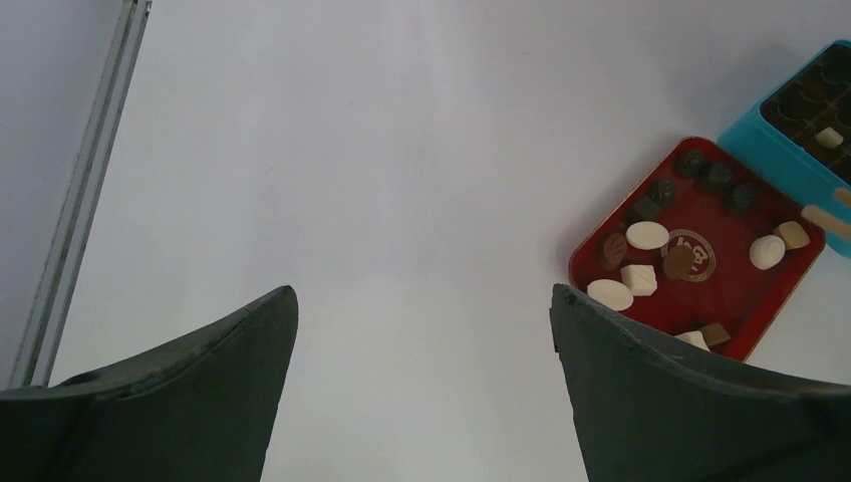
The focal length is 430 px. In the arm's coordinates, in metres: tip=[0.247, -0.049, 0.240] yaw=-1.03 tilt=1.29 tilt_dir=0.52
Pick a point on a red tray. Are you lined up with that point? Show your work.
Red tray: at (734, 295)
Spot straight below the gripper: (410, 375)
Error right in the image ~ 0.307 m
Error up in the image ~ 0.072 m
Image right, in the arm's axes = (cos(yaw), sin(yaw)) = (cos(-1.03), sin(-1.03)) = (0.515, -0.857)
Image up, in the arm's axes = (-sin(yaw), cos(yaw)) = (0.857, 0.515)
Move = error right * image right + error up * image up = 0.307 * (0.515, -0.857) + 0.072 * (0.857, 0.515) = (0.220, -0.226) m
New position = tip + move = (0.247, -0.049) + (0.220, -0.226) = (0.467, -0.275) m
Distance to move = sqrt(0.220**2 + (-0.226)**2) = 0.315 m
Lined up (within 0.02 m)? 0.315 >= 0.02, so no
